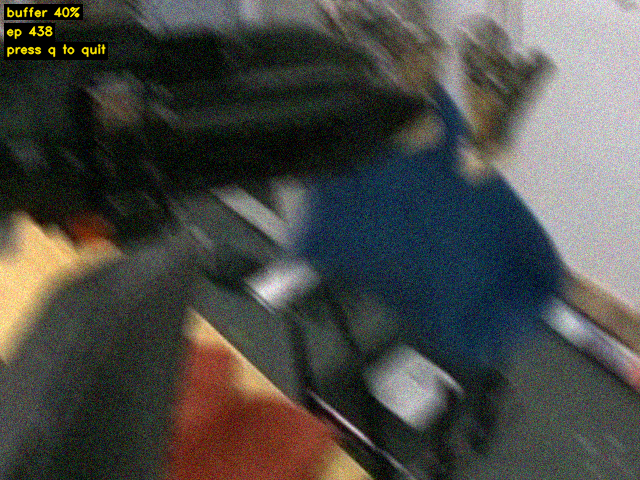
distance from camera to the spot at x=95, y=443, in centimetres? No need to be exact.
roughly 7 cm
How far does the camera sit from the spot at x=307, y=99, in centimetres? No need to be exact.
roughly 19 cm
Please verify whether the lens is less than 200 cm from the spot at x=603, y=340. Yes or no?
yes
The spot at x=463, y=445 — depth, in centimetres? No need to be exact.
roughly 105 cm
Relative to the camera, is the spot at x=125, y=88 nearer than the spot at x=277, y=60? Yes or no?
yes
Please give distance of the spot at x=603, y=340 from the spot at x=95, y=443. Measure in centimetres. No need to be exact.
roughly 117 cm
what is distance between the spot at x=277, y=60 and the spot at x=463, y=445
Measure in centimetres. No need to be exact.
roughly 91 cm
